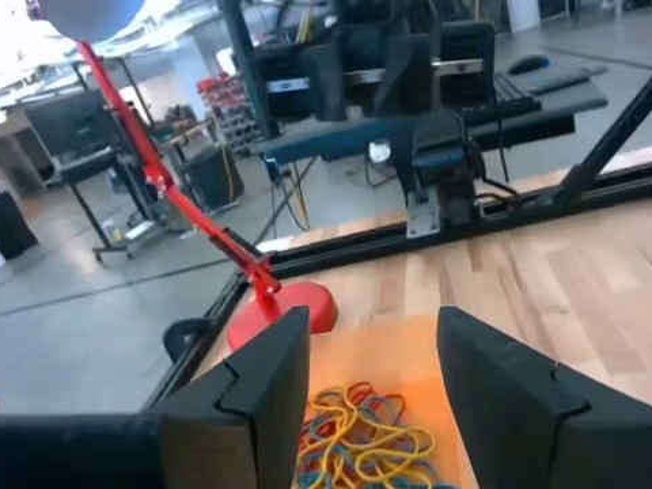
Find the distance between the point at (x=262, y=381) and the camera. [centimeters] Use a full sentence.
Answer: Relative to the camera, the point at (x=262, y=381) sits at a depth of 6.7 cm.
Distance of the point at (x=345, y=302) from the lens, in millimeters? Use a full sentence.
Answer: From the viewpoint of this photo, the point at (x=345, y=302) is 597 mm away.
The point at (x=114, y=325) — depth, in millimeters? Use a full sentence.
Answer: Measured from the camera, the point at (x=114, y=325) is 2983 mm away.
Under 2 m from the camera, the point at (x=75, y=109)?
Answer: Nope.
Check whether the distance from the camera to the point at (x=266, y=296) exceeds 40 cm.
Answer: Yep.
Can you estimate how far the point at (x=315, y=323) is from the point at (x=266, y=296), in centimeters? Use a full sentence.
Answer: From the point at (x=266, y=296) to the point at (x=315, y=323) it is 8.4 cm.
